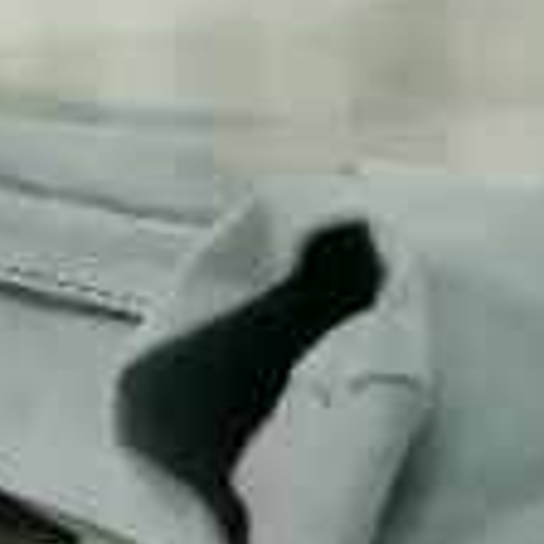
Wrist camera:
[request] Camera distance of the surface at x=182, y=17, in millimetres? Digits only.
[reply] 455
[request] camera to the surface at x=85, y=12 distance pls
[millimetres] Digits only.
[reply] 481
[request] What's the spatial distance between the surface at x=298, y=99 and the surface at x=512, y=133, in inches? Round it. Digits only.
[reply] 3
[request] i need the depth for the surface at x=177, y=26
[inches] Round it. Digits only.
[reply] 18
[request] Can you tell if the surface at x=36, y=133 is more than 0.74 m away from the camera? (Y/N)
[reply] N
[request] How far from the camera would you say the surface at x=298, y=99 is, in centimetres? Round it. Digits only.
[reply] 43
